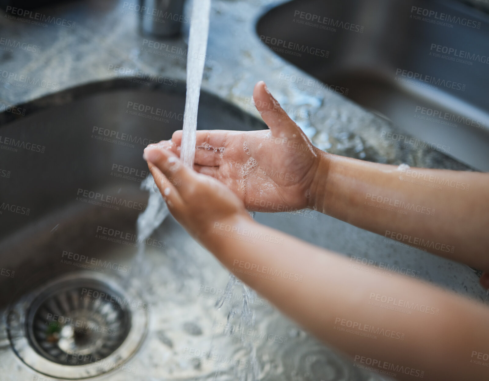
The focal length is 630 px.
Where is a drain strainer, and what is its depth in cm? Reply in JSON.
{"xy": [77, 327], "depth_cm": 51.3}
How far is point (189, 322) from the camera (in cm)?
52.3
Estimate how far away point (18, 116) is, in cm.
47.9
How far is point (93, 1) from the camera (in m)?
0.602
